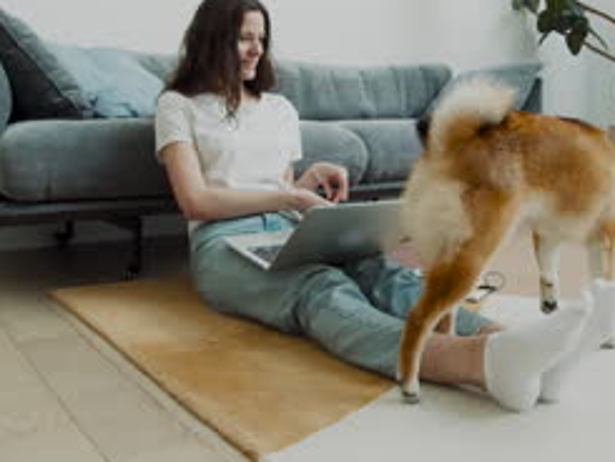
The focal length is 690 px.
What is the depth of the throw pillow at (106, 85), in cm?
222.7
